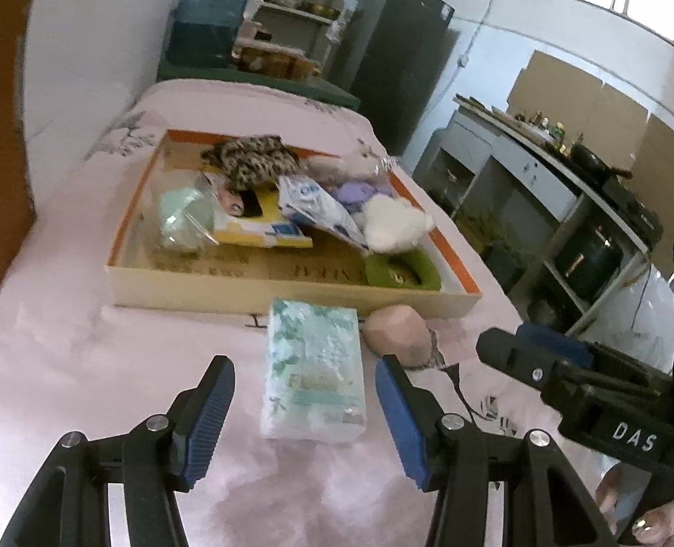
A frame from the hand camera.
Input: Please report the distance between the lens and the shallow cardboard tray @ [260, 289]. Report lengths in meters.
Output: 0.181 meters from the camera.
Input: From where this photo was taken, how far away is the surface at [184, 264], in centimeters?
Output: That's 20.2 centimeters.
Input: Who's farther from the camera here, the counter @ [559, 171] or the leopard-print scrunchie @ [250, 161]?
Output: My answer is the counter.
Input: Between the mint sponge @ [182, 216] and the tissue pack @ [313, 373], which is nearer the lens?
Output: The tissue pack sits closer.
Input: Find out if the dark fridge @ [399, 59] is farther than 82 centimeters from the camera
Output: Yep
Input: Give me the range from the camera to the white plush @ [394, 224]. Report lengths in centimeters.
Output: Somewhere near 24.3 centimeters.
